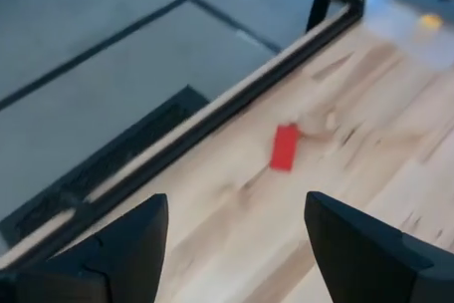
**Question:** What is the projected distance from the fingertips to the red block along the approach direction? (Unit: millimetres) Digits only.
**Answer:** 342

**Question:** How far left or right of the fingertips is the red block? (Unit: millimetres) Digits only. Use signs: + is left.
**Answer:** -102

